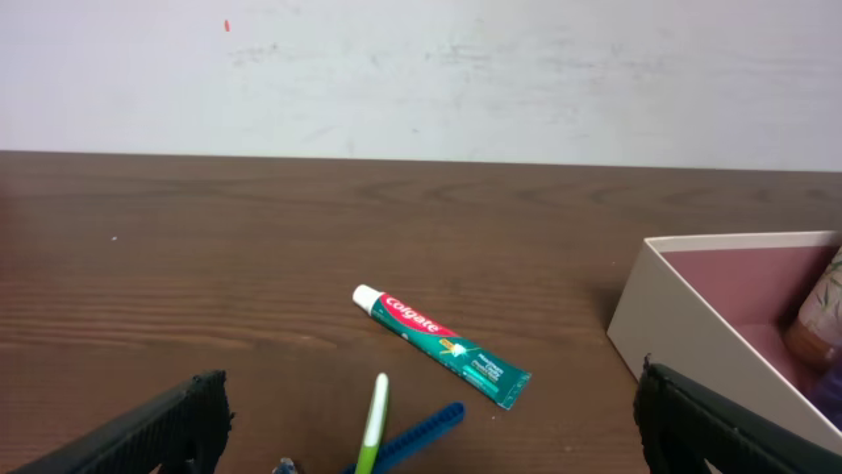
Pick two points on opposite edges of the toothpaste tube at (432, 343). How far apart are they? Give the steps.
Real span ≈ 14.2 cm
Edge pixels: (353, 299), (518, 391)
Span in pixels = sqrt((518 - 353)^2 + (391 - 299)^2) = 189 px
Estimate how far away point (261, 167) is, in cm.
56.5
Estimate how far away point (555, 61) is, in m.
0.54
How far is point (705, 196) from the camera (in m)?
0.56
